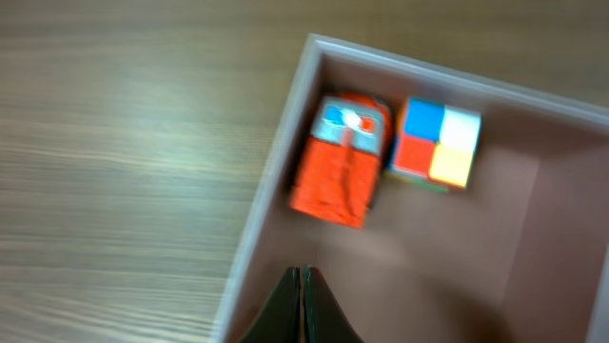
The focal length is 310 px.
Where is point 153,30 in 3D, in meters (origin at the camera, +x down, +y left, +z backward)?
(-0.137, 0.146, -0.296)

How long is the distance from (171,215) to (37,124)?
0.17 metres

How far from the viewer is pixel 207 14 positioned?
0.29 meters

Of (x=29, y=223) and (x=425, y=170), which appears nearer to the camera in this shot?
(x=425, y=170)

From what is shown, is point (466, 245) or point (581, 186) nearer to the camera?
point (581, 186)

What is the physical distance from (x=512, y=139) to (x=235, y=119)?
0.739 ft

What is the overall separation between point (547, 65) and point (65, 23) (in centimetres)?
45.1

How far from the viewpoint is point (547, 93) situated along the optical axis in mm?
254

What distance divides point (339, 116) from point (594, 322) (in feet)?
0.59

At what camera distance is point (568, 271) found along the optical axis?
0.616 ft

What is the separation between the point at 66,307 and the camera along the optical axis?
272 millimetres

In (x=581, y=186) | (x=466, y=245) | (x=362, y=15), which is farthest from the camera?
(x=362, y=15)

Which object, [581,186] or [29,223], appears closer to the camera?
[581,186]

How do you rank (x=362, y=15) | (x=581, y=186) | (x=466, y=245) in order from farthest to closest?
(x=362, y=15), (x=466, y=245), (x=581, y=186)

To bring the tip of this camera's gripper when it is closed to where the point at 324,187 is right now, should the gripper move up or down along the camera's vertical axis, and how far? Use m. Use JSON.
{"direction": "up", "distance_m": 0.024}

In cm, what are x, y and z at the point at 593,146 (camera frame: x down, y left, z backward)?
(-1.7, -19.1, -20.2)

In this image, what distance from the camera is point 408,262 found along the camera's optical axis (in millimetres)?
249

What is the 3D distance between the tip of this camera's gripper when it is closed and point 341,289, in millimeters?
170

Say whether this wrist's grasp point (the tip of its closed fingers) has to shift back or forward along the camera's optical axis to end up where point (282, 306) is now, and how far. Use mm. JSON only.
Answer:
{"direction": "back", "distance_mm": 27}

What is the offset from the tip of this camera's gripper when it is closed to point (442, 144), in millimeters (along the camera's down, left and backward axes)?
(-52, -93, -111)

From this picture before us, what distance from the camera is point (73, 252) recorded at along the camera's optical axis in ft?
0.91

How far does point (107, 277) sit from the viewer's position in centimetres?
27.1

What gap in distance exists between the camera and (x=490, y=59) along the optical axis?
26.2 cm

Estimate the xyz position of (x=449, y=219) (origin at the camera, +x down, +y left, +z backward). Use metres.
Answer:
(0.038, -0.117, -0.250)

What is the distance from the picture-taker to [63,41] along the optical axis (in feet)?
1.00

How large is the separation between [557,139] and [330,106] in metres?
0.16

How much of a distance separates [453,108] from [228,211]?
0.19 meters
